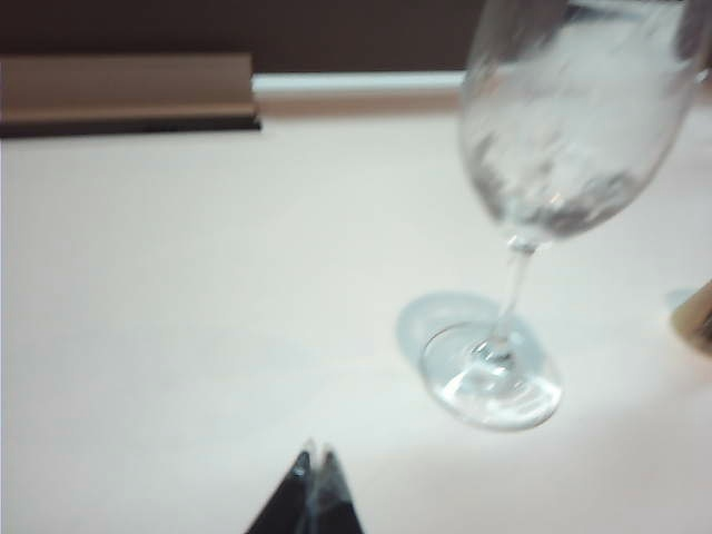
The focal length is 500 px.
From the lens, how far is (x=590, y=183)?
17.4cm

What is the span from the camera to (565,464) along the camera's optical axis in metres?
0.235

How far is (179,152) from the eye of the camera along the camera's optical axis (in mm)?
480

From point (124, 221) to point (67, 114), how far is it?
0.248 metres

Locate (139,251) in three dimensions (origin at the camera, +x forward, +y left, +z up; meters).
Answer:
(0.350, 0.156, 0.011)

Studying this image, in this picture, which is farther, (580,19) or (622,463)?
(622,463)

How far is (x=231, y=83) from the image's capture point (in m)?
0.580

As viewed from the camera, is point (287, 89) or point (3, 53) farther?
point (287, 89)

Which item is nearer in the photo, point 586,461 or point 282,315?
point 586,461

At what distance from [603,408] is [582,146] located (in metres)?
0.158

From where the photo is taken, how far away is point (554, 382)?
0.272 metres

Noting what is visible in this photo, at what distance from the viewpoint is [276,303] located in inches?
12.41

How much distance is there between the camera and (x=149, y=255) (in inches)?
13.71

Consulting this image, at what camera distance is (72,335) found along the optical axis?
28.3 cm

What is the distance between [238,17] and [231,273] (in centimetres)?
37.3

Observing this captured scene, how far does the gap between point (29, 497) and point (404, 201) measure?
0.319 m

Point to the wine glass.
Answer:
[523, 223]

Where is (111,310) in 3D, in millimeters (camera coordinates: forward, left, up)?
(301, 151, -25)
